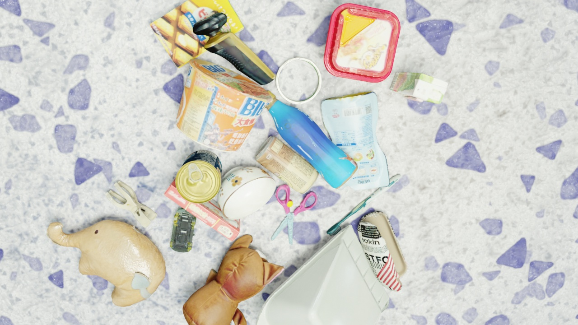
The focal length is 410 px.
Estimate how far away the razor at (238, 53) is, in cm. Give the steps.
Opposite edges: (207, 17), (264, 85)
Actual span across the line of sight ≈ 15.3 cm
Span in pixels = √((264 − 207)² + (85 − 17)²) = 89 px
Depth = focal length × actual span ÷ span in pixels = 410 × 15.3 ÷ 89 = 70.5 cm
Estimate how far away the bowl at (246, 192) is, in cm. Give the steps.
Opposite edges: (217, 193), (274, 193)
Actual span across the line of sight ≈ 10.6 cm
Span in pixels = 274 − 217 = 57 px
Depth = focal length × actual span ÷ span in pixels = 410 × 10.6 ÷ 57 = 76.2 cm
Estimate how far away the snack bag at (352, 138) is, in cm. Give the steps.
Opposite edges: (347, 95), (362, 189)
Actual span across the line of sight ≈ 18.4 cm
Span in pixels = √((362 − 347)² + (189 − 95)²) = 95 px
Depth = focal length × actual span ÷ span in pixels = 410 × 18.4 ÷ 95 = 79.4 cm
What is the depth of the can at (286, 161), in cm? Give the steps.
Opposite edges: (261, 145), (313, 185)
Actual span across the line of sight ≈ 12.3 cm
Span in pixels = √((313 − 261)² + (185 − 145)²) = 66 px
Depth = focal length × actual span ÷ span in pixels = 410 × 12.3 ÷ 66 = 76.4 cm
